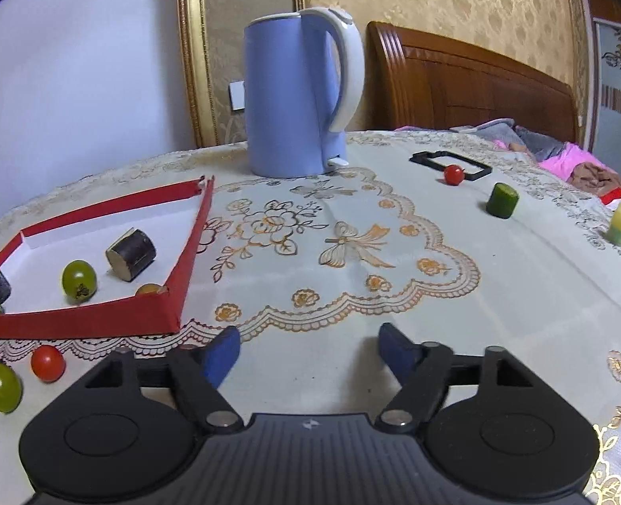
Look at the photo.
How far is the spot at pixel (248, 183) from me, looking through this camera?
(A) 26.7 cm
(B) 54.3 cm
(C) 38.1 cm
C

What's the as-the-crow-flies distance from the blue kettle @ (301, 99) to the green cylinder @ (502, 199)?
(A) 54.8 cm
(B) 26.2 cm
B

What distance is the spot at pixel (373, 7) from the camera at?
(A) 79.2 cm
(B) 123.6 cm
(C) 192.7 cm
(D) 300.6 cm
A

Tell me the distance between the camera and the blue kettle @ (301, 99).
(A) 33.6 cm
(B) 18.8 cm
(C) 10.6 cm
(D) 59.9 cm
A

What's the depth to the red tomato @ (453, 174)?
(A) 20.1 cm
(B) 33.8 cm
B

